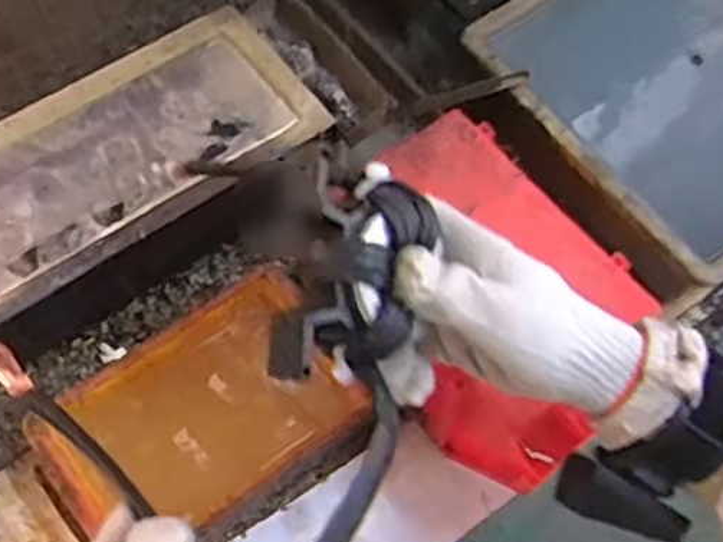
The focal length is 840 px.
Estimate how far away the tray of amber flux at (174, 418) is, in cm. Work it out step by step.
Endpoints: (69, 518), (319, 358)
Physical span ≈ 20.3 cm
Span in pixels = √((319 - 69)² + (518 - 358)²) = 297 px
Depth = focal length · physical span / span in pixels = 840 · 20.3 / 297 = 57.4 cm
